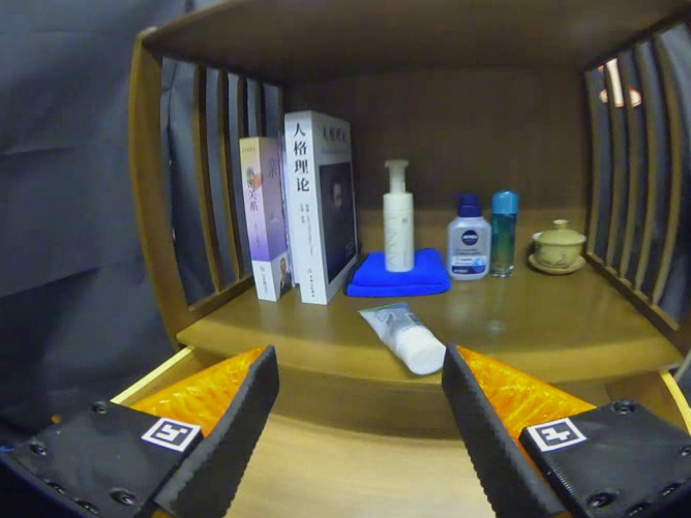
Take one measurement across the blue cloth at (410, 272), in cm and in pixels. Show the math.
Physical size: about 12.3 cm
Edges: (352, 277), (443, 270)
Size in the image = sqrt((443 - 352)^2 + (277 - 270)^2) = 91 px
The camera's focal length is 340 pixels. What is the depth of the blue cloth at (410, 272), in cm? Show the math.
Distance = focal length * physical size / size in the image = 340 * 12.3 / 91 = 46.0 cm
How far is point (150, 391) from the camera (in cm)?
23.6
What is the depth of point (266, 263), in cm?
41.4
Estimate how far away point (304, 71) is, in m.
0.483
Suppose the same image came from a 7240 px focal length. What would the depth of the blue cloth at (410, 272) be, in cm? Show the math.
Distance = focal length * physical size / size in the image = 7240 * 12.3 / 91 = 978.6 cm
